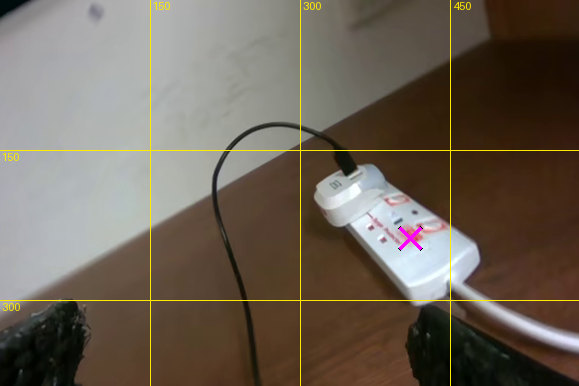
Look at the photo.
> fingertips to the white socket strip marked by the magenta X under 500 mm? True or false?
true
